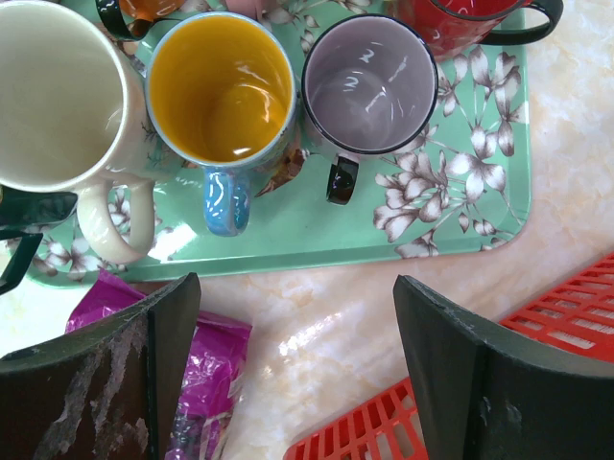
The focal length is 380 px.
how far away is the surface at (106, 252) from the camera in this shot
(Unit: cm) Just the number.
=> 20.8
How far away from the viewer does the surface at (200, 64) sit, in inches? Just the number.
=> 9.6
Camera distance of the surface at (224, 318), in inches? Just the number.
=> 12.5
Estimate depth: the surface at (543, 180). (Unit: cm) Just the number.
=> 34.3
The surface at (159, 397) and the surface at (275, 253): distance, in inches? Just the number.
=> 9.0
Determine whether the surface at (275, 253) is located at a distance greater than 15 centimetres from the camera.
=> Yes.
